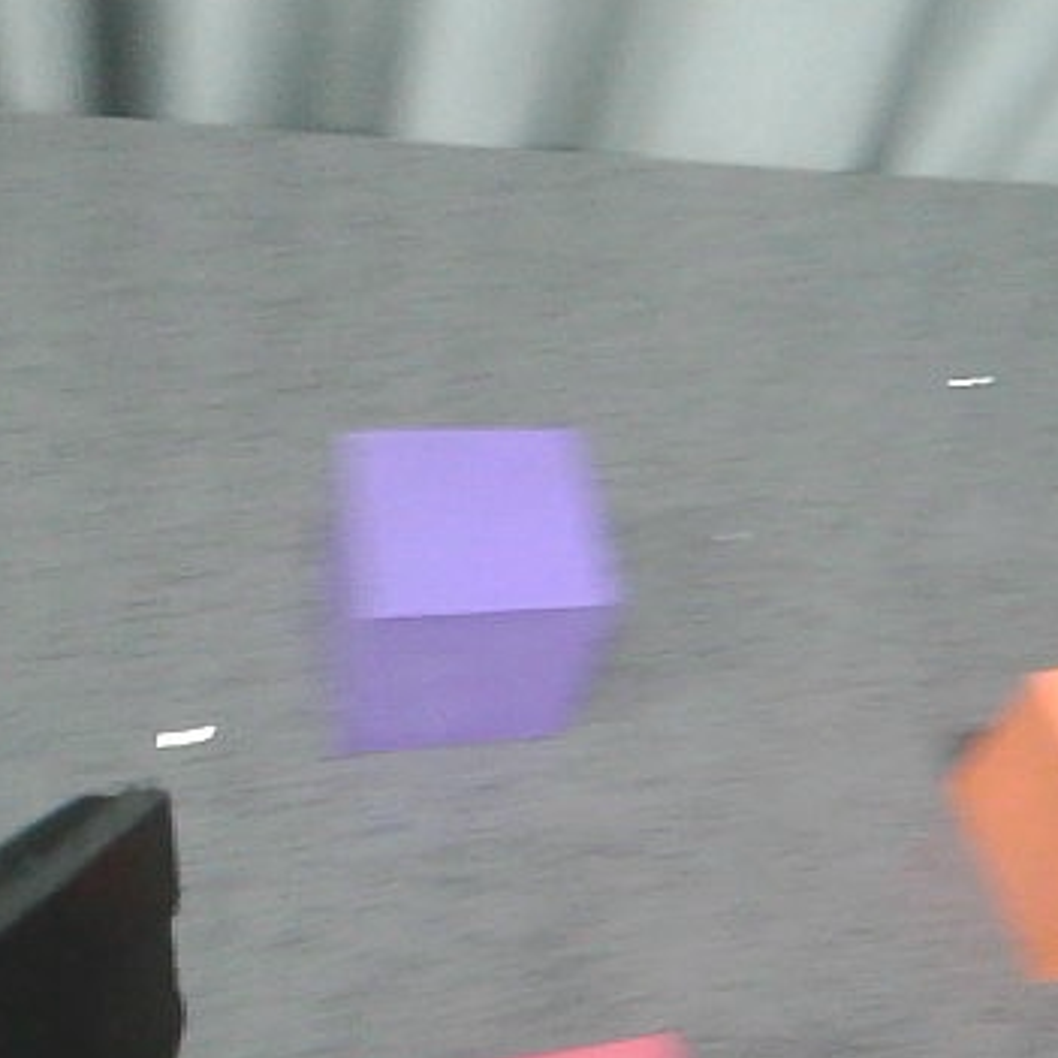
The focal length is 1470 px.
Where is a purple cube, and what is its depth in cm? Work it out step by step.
Location: (477, 583)
Edge pixels: (469, 433), (482, 741)
Size in the image = sqrt((482 - 469)^2 + (741 - 433)^2) = 308 px
Real size: about 8.2 cm
Depth = focal length * real size / size in the image = 1470 * 8.2 / 308 = 39.1 cm
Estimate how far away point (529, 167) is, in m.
0.572
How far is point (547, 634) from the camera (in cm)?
36.7
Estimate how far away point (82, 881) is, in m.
0.091
